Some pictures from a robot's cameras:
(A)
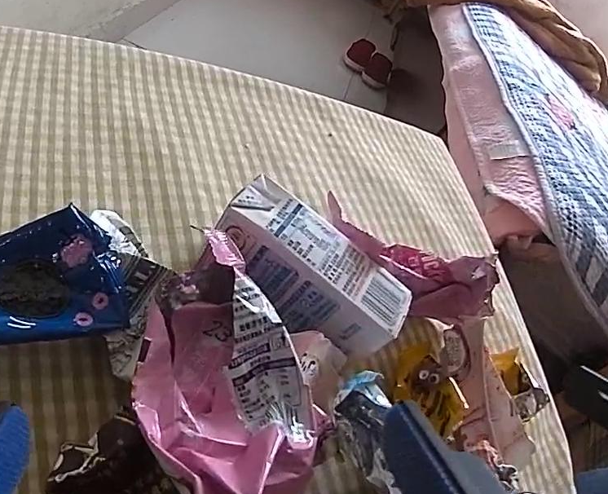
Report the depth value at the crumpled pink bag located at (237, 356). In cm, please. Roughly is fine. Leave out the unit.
21

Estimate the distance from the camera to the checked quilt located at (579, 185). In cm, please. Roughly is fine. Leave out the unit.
59

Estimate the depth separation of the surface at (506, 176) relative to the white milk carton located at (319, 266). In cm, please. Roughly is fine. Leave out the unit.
32

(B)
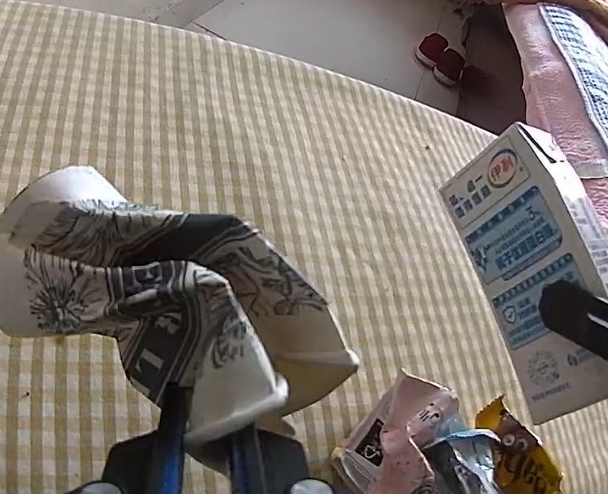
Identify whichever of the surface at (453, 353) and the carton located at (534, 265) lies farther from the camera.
surface at (453, 353)

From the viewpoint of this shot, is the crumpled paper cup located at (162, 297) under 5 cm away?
nope

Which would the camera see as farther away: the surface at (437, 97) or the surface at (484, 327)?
surface at (437, 97)

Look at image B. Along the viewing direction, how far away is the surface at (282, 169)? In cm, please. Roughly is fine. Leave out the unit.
31

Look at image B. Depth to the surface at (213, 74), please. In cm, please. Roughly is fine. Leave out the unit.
33

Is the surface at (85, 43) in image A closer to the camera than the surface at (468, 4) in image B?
yep

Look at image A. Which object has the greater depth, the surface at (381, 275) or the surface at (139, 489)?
surface at (381, 275)

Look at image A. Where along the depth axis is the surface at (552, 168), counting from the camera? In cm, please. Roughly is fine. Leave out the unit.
58

